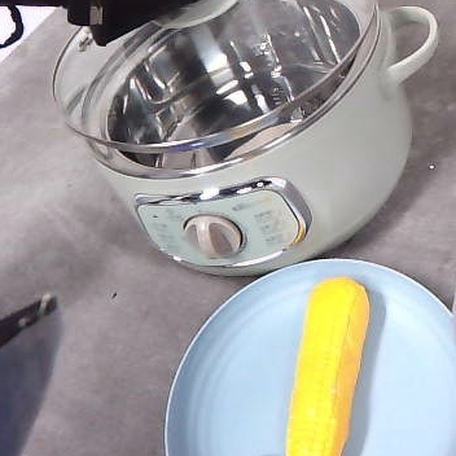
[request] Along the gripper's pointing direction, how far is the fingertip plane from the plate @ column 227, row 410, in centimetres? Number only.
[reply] 20.0
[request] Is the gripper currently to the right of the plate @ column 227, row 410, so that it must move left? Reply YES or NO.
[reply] YES
